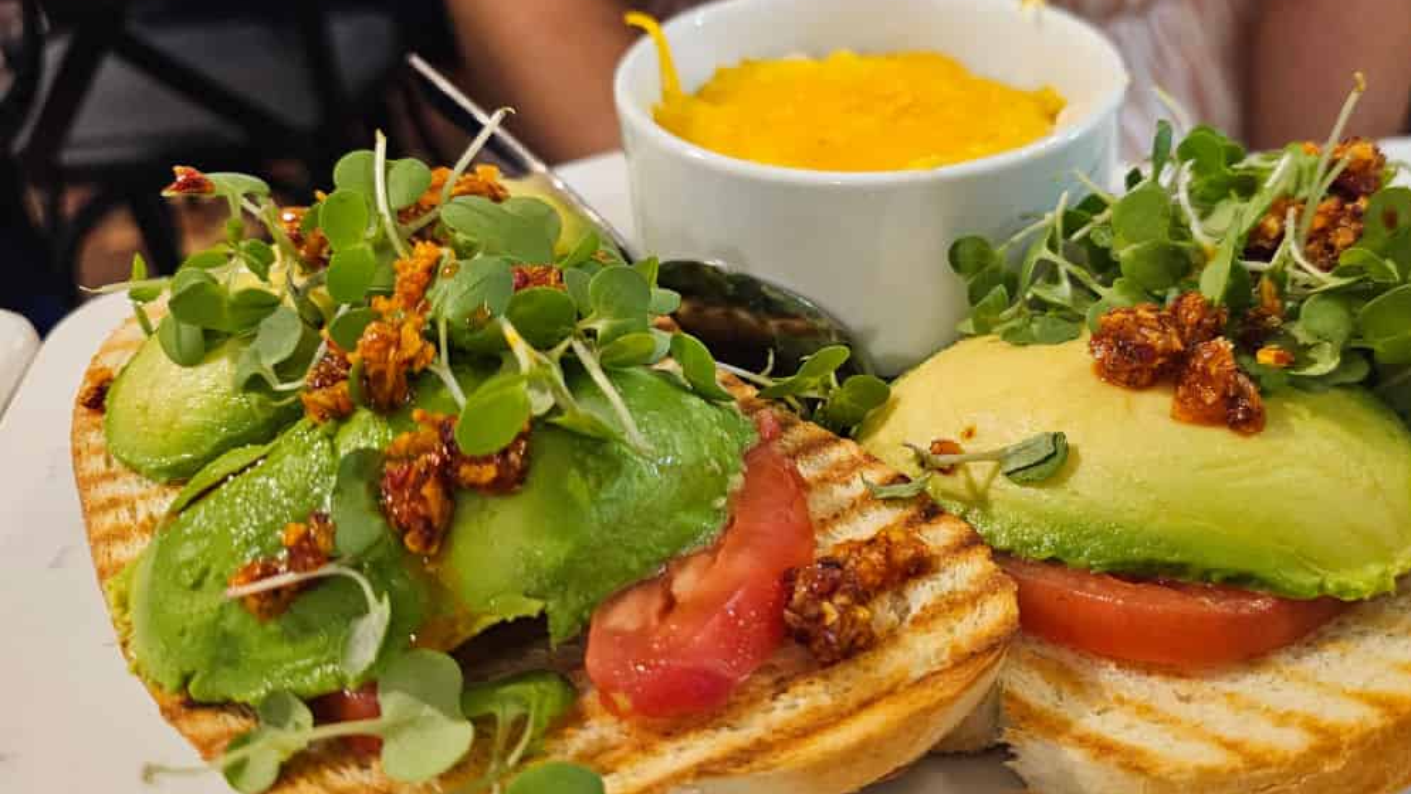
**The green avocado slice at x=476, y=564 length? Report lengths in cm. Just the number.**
9.6

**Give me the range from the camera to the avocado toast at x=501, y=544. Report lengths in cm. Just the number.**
27.9

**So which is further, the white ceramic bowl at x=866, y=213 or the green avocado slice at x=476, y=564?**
white ceramic bowl

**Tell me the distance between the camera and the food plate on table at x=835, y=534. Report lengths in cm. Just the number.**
31.5

